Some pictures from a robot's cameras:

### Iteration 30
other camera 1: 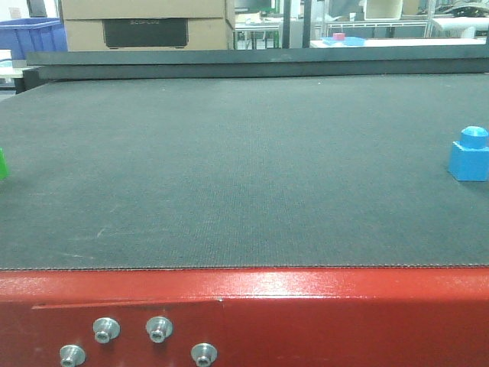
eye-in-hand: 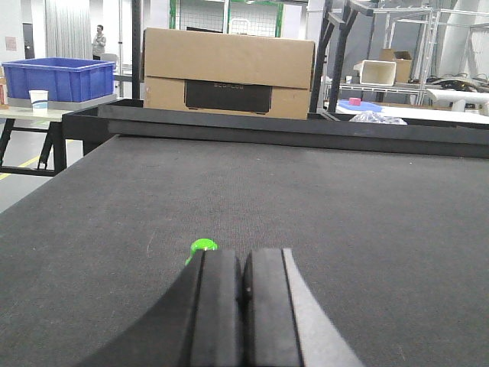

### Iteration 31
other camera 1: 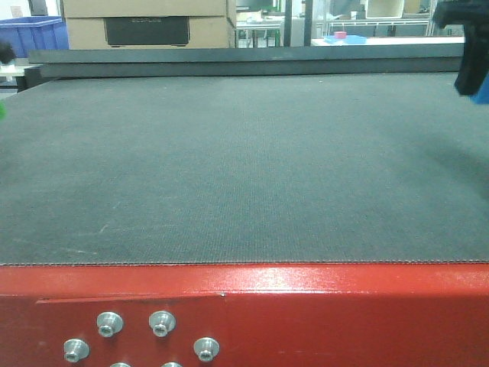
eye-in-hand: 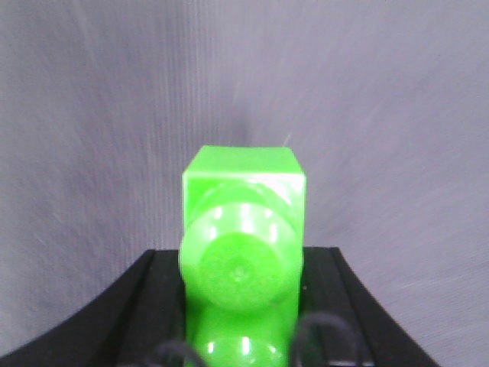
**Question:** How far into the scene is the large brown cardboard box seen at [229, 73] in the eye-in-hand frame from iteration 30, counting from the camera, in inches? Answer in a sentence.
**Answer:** Relative to the camera, the large brown cardboard box seen at [229, 73] in the eye-in-hand frame from iteration 30 sits at a depth of 39.6 inches.

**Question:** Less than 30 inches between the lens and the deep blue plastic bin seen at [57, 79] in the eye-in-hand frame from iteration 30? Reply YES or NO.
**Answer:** NO

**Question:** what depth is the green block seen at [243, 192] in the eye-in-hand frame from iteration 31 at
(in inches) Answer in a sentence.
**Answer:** The camera is separated from the green block seen at [243, 192] in the eye-in-hand frame from iteration 31 by 3.7 inches.

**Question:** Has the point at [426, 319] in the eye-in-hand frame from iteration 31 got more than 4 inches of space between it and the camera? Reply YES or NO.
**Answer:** YES

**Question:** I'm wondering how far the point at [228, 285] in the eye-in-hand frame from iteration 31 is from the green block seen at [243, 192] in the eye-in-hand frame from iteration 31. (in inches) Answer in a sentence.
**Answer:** The distance separating the green block seen at [243, 192] in the eye-in-hand frame from iteration 31 and the point at [228, 285] in the eye-in-hand frame from iteration 31 is roughly 0.9 inches.

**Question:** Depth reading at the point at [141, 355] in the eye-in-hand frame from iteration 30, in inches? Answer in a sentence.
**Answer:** Relative to the camera, the point at [141, 355] in the eye-in-hand frame from iteration 30 sits at a depth of 2.7 inches.

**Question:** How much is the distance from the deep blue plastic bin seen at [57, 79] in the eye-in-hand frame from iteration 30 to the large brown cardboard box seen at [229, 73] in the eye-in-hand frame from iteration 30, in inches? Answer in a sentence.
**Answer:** A straight line from the deep blue plastic bin seen at [57, 79] in the eye-in-hand frame from iteration 30 to the large brown cardboard box seen at [229, 73] in the eye-in-hand frame from iteration 30 would be 34.1 inches long.

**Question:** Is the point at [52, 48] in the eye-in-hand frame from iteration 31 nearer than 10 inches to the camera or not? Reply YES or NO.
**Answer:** YES

